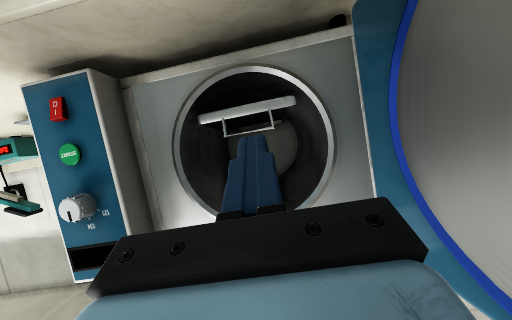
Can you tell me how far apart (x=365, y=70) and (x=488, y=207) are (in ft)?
0.48

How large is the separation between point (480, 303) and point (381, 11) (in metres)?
0.22

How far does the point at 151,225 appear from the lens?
0.30 m

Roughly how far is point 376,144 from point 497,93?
10.8 cm

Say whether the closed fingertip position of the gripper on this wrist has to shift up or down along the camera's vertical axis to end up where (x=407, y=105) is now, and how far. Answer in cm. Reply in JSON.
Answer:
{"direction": "up", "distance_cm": 3.4}

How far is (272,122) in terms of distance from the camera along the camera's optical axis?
280 millimetres

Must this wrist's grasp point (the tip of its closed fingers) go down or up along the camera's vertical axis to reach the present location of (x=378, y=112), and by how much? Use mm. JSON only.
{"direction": "up", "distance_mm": 38}

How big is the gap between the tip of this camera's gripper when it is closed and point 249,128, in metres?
0.43

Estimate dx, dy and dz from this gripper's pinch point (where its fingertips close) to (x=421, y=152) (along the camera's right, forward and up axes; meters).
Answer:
(0.120, -0.011, -0.001)

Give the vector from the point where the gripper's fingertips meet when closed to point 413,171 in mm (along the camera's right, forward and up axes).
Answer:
(123, -1, -16)

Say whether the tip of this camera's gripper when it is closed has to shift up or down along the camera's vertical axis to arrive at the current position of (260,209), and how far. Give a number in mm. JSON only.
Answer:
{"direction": "down", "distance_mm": 27}

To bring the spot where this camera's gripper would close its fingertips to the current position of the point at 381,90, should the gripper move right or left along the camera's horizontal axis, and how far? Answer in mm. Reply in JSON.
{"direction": "right", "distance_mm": 113}

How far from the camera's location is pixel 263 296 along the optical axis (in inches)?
1.81

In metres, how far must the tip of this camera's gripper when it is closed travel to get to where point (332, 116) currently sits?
0.16

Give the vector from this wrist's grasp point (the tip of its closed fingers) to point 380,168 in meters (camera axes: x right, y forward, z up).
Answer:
(0.127, 0.047, -0.015)

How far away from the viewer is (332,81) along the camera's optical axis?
26.1cm

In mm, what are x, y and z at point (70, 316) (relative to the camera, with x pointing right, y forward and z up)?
(-623, 661, -525)

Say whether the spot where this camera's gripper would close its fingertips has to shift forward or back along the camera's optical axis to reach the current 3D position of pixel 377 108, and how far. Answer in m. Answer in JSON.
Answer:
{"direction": "forward", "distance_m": 0.034}

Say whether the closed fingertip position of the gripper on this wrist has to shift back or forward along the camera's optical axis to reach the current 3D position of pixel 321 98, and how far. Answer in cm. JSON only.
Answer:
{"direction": "forward", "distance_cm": 10.9}

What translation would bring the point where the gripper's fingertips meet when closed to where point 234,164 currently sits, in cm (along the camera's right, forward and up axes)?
(-1.2, -3.8, -0.9)
